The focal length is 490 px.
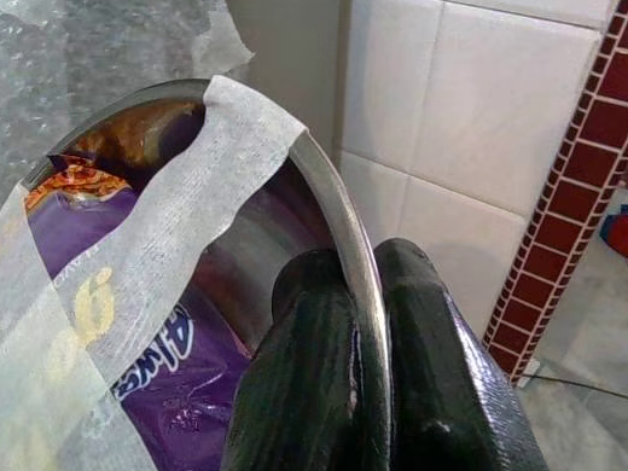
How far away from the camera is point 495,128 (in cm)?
61.2

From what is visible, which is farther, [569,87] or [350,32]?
[350,32]

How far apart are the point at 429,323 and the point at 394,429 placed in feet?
0.049

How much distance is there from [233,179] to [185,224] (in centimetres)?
1.5

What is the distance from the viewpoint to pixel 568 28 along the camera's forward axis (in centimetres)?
52.0

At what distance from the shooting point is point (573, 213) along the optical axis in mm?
593

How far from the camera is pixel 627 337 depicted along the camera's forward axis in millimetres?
1059

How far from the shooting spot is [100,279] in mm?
113

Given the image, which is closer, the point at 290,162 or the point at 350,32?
the point at 290,162

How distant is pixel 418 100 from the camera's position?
65.1 centimetres

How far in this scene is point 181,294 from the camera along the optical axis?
0.103 metres

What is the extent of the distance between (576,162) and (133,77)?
1.647ft

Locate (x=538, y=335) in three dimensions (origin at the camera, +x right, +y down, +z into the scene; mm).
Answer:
(331, 147, 709)

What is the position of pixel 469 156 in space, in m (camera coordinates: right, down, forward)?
(0.209, -0.107, 0.649)

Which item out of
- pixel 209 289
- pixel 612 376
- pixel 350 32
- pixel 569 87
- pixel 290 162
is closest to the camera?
pixel 290 162

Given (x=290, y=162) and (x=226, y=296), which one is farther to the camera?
(x=226, y=296)

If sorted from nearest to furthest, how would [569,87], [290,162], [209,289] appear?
[290,162]
[209,289]
[569,87]

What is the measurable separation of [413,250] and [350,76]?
2.094 feet

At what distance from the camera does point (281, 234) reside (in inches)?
4.96

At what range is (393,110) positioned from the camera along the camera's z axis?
677mm

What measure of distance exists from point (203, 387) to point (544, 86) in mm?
579

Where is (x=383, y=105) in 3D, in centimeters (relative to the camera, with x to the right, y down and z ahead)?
(9.8, -18.3, 68.2)
